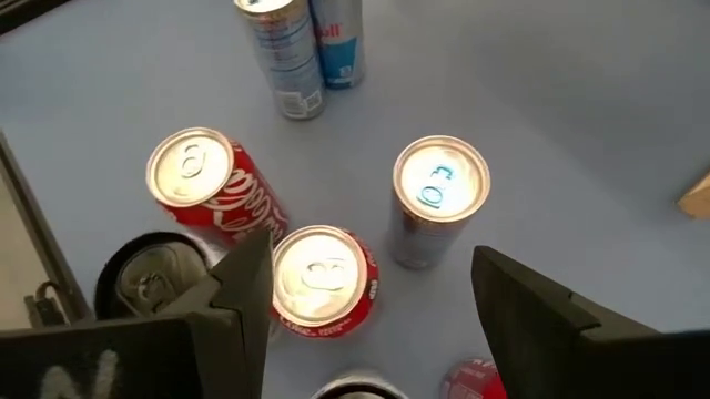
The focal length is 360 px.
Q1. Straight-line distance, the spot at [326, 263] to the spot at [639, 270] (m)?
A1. ~0.274 m

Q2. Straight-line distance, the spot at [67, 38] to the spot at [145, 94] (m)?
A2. ~0.148 m

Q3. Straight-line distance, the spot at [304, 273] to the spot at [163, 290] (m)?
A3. ~0.067 m

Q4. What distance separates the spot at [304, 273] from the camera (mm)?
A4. About 193 mm.

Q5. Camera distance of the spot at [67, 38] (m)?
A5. The depth is 0.432 m.

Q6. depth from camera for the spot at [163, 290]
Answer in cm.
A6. It's about 16.0 cm away.

